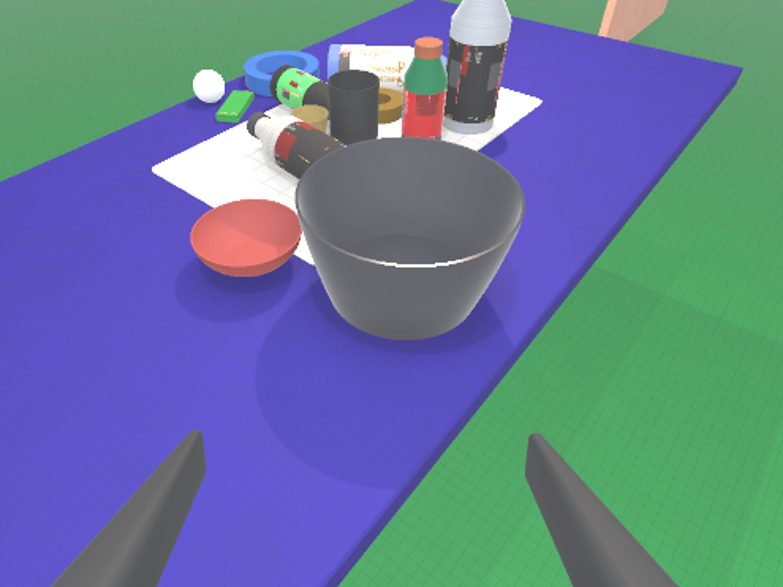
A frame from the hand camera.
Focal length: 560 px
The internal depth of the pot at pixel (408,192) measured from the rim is 93 mm.
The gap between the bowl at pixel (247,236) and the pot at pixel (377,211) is 18 mm.
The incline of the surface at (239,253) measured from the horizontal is 1°.
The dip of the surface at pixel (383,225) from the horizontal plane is 74°.
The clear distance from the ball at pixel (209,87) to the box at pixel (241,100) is 9 mm.
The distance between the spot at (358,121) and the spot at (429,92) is 85 mm.
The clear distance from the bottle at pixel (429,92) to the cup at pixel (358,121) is 29 mm.
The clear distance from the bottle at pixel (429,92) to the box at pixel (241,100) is 217 mm.
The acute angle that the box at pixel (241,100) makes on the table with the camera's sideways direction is 83°.
